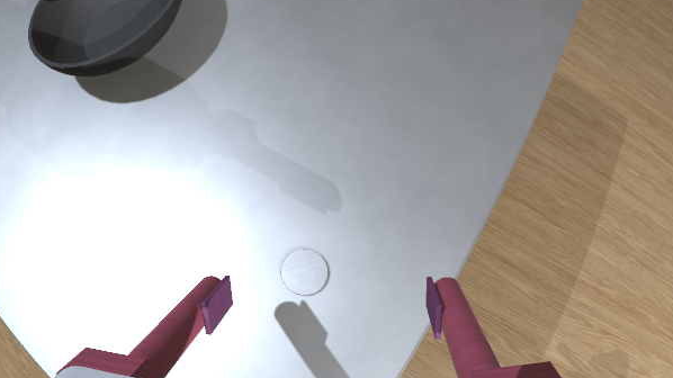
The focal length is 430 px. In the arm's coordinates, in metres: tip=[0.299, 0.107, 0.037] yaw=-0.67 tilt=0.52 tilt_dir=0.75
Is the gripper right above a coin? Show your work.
Coin: at (304, 271)
Where the gripper would land: (329, 302)
Error right in the picture: about -0.013 m
Error up in the picture: about 0.015 m
Picture right, in the arm's axes = (cos(yaw), sin(yaw)) = (cos(-0.67), sin(-0.67)) = (0.784, -0.621)
Picture up, in the arm's axes = (-sin(yaw), cos(yaw)) = (0.621, 0.784)
Move = error right * picture right + error up * picture up = -0.013 * (0.784, -0.621) + 0.015 * (0.621, 0.784) = (-0.001, 0.020) m
Goal = tip + move = (0.299, 0.107) + (-0.001, 0.020) = (0.298, 0.127) m
Distance to move = sqrt((-0.001)^2 + 0.020^2) = 0.02002 m
Lined up (within 0.02 m)? 0.02002 >= 0.02, so no
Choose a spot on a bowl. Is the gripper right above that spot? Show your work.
Bowl: at (108, 7)
Where the gripper would land: (329, 302)
Error right in the picture: about -0.177 m
Error up in the picture: about 0.201 m
Picture right, in the arm's axes = (cos(yaw), sin(yaw)) = (cos(-0.67), sin(-0.67)) = (0.784, -0.621)
Picture up, in the arm's axes = (-sin(yaw), cos(yaw)) = (0.621, 0.784)
Move = error right * picture right + error up * picture up = -0.177 * (0.784, -0.621) + 0.201 * (0.621, 0.784) = (-0.014, 0.268) m
Goal = tip + move = (0.299, 0.107) + (-0.014, 0.268) = (0.285, 0.375) m
Distance to move = sqrt((-0.014)^2 + 0.268^2) = 0.268 m
Lined up (within 0.02 m)? 0.268 >= 0.02, so no
